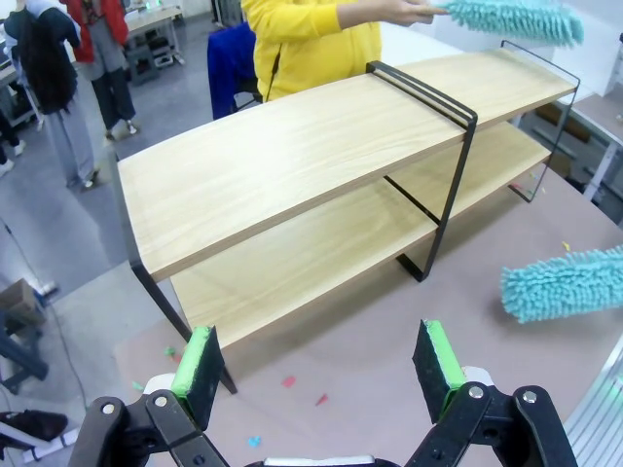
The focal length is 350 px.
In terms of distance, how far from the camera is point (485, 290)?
0.638m

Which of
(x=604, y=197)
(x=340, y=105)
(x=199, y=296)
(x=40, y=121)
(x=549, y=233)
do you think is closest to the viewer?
(x=340, y=105)

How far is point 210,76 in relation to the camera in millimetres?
2312

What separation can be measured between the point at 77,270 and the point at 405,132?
2.012m

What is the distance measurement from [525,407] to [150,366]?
0.629 m

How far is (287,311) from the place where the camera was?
45.8 cm

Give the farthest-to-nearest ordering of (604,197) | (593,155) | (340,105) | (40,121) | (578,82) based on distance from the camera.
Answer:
1. (40,121)
2. (593,155)
3. (604,197)
4. (578,82)
5. (340,105)

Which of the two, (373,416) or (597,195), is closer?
(373,416)

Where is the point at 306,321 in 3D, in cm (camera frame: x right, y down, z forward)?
(-0.9, 14.8, 62.0)

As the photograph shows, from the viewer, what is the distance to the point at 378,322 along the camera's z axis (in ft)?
2.007

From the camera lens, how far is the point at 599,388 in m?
0.465

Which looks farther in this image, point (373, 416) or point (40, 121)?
point (40, 121)

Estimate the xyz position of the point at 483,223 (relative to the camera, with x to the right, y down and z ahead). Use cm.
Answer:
(39.6, -3.6, 74.9)

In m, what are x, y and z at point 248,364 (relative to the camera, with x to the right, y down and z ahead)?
(-0.107, 0.214, 0.570)

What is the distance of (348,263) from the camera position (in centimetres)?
50.4

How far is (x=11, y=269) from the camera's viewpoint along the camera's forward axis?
5.748 feet

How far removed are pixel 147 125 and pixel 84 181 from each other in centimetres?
79.0

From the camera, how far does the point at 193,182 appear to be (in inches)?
13.86

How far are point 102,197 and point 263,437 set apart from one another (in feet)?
7.233

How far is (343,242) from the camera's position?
529 millimetres

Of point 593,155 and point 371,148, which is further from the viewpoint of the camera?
point 593,155

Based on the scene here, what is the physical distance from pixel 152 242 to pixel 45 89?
2137 mm

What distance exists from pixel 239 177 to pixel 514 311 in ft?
1.698
